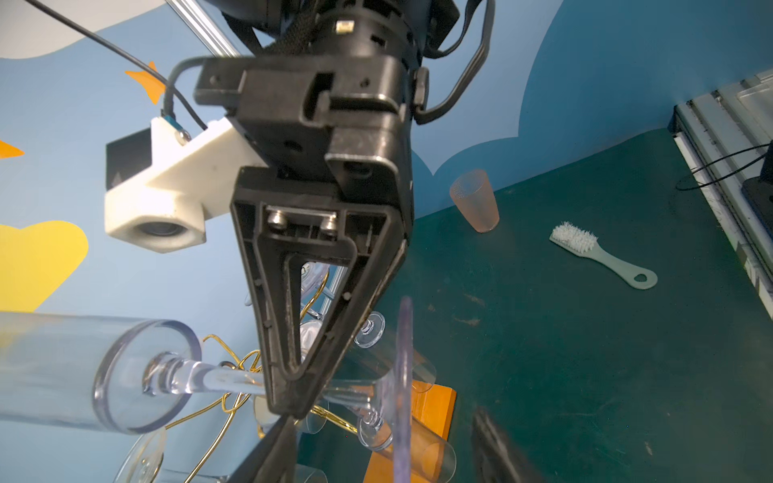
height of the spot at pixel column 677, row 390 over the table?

0.000 metres

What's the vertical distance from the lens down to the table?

0.445 metres

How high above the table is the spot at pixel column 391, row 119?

0.418 metres

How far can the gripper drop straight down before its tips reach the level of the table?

0.361 metres

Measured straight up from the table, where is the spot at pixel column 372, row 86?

0.427 metres

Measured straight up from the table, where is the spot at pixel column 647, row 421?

0.000 metres

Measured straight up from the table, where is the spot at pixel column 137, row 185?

0.455 metres

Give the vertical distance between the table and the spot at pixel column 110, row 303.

0.409 metres

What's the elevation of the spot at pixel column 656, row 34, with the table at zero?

0.148 metres

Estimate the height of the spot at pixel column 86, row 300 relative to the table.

0.433 metres

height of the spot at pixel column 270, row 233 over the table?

0.413 metres

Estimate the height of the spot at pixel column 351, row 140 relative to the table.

0.423 metres

